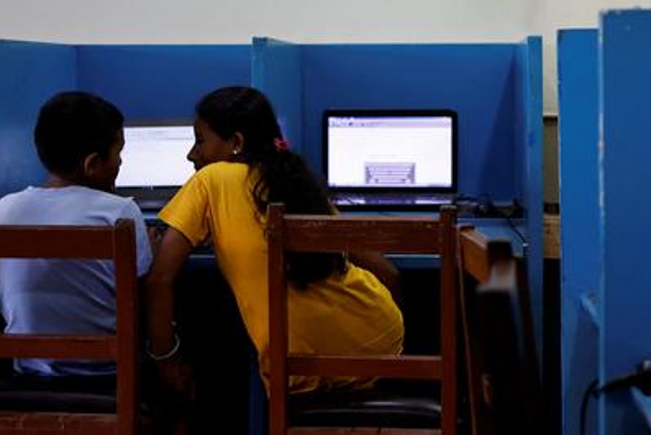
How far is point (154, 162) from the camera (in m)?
3.242
